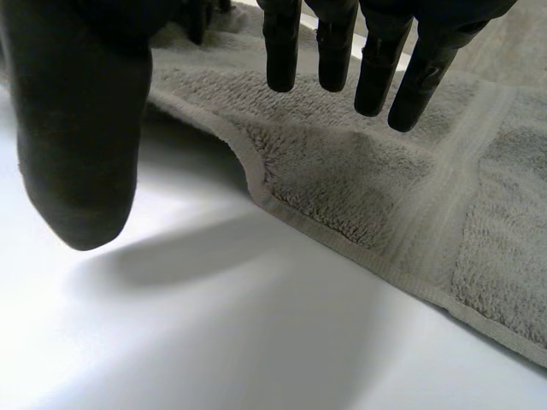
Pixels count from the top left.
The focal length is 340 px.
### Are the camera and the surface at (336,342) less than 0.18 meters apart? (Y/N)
Y

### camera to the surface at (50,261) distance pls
0.131 meters

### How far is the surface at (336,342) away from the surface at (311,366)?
0.013 meters

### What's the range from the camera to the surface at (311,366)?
0.118 meters

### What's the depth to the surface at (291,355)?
0.120 meters

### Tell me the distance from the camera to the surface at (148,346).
0.116 meters

